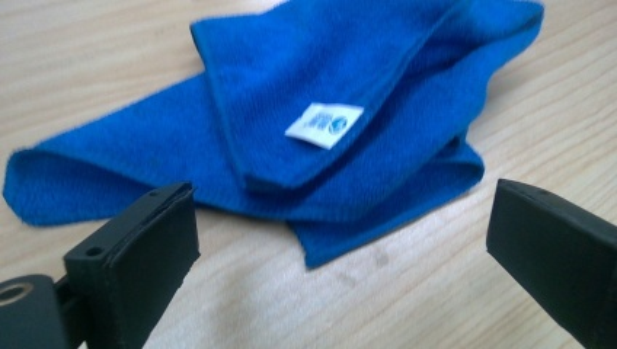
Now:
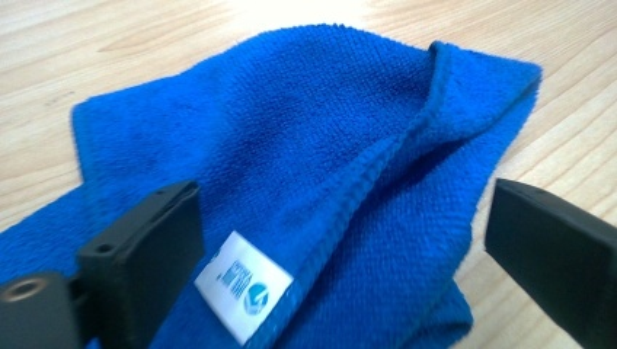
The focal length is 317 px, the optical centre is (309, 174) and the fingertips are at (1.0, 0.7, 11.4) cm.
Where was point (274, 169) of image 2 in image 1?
[342, 65]
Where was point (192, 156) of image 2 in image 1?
[282, 56]
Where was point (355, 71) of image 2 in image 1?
[403, 7]
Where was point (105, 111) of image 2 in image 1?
[217, 27]
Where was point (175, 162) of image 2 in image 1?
[269, 59]
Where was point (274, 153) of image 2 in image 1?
[342, 56]
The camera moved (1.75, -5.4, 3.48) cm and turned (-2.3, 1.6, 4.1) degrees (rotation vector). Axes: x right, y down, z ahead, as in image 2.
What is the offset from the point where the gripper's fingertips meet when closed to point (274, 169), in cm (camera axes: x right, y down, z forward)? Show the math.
In image 1: (342, 65)
Lens distortion: small
Without the rotation = (342, 65) rotated by (2.3, -1.6, -4.1) degrees = (325, 49)
Disparity in y = 49 - 169 = -120 px
Pixels from centre = 49 - 174 = -125 px
Depth = (focal length · move down - pixels from centre · move ahead) / disparity = (317 · (-5.4) - (-125) · 3.48) / (-120) = (-1711.8 - (-435)) / (-120) = -1276.8 / (-120) = 10.6 cm
Right of the camera = (x - centre x) · depth / focal length = (274 - 309) · 10.6 / 317 = -1.2 cm
Down from the camera = (y - centre y) · depth / focal length = (169 - 174) · 10.6 / 317 = -0.2 cm
From the fingertips = (right, down, depth) - fingertips = (-1.2, -0.2, 10.6) - (1.0, 0.7, 11.4) = (-2.2, -0.9, -0.8) cm
Between the fingers? maybe
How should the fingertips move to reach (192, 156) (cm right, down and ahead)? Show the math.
In image 1: (282, 56)
Lens distortion: small
Without the rotation = (282, 56) rotated by (2.3, -1.6, -4.1) degrees = (264, 44)
Disparity in y = 44 - 156 = -112 px
Pixels from centre = 44 - 174 = -130 px
Depth = (focal length · move down - pixels from centre · move ahead) / disparity = (317 · (-5.4) - (-130) · 3.48) / (-112) = (-1711.8 - (-452.4)) / (-112) = -1259.4 / (-112) = 11.2 cm
Right of the camera = (x - centre x) · depth / focal length = (192 - 309) · 11.2 / 317 = -4.1 cm
Down from the camera = (y - centre y) · depth / focal length = (156 - 174) · 11.2 / 317 = -0.6 cm
From the fingertips = (right, down, depth) - fingertips = (-4.1, -0.6, 11.2) - (1.0, 0.7, 11.4) = (-5.1, -1.3, -0.2) cm
Between the fingers? no
